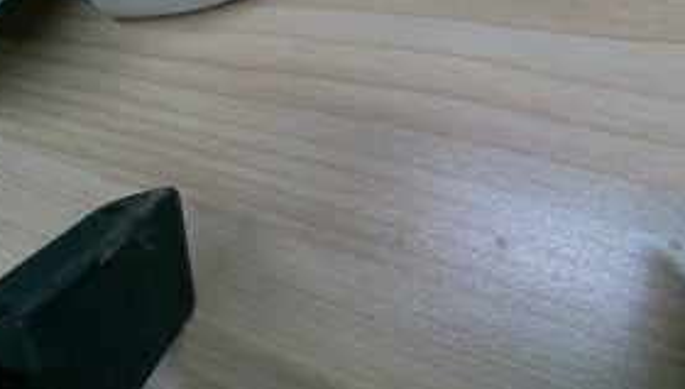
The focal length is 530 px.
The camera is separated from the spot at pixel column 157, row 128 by 0.117 m.
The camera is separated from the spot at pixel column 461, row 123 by 0.110 m.
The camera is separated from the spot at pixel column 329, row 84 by 0.117 m.
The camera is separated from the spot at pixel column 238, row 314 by 0.098 m.
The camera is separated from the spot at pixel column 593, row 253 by 0.096 m.
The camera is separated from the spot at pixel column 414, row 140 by 0.110 m.
